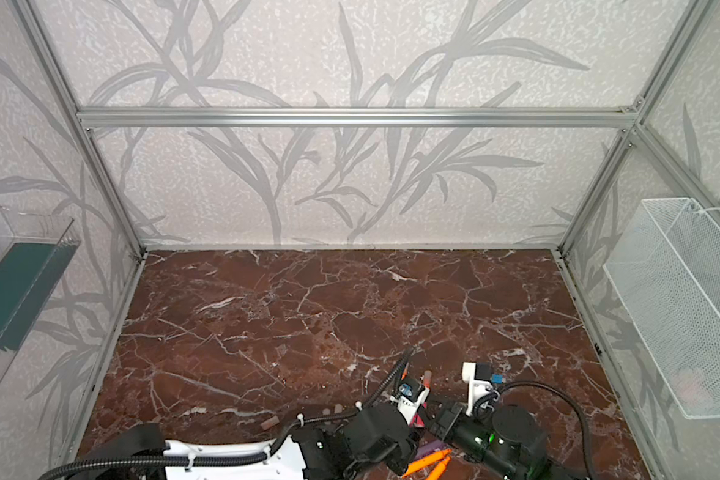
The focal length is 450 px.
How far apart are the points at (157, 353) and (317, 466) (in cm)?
60.2
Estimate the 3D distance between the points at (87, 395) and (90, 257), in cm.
31.9
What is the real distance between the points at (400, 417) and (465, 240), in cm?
78.1
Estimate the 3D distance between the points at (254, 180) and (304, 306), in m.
0.336
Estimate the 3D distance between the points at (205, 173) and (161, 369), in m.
0.475
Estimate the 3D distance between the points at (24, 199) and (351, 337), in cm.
71.5
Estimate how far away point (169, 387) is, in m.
0.978
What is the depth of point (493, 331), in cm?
107.0
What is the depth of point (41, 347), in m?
0.888
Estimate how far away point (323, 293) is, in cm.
114.2
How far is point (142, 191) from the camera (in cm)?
113.4
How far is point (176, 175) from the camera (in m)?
1.099
